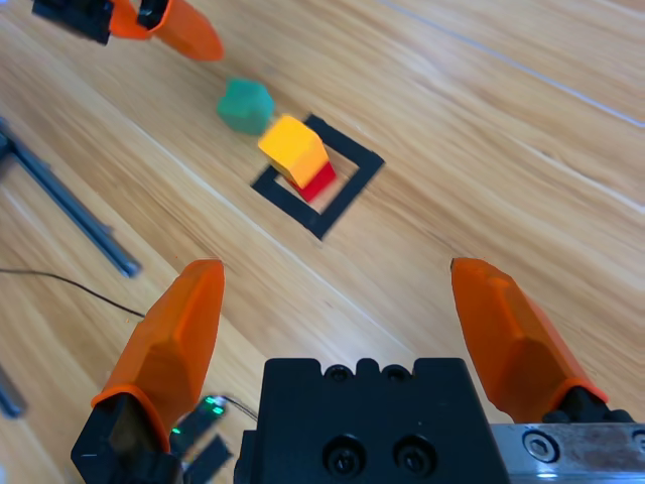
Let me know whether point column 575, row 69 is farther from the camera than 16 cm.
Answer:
Yes.
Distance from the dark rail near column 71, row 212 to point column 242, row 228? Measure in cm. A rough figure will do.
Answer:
21 cm.
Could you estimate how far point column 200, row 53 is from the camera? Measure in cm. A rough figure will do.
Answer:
30 cm.
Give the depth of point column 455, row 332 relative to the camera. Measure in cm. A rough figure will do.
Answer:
34 cm.
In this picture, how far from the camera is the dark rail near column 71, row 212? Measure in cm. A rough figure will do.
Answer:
44 cm.
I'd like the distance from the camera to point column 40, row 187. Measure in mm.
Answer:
464 mm.
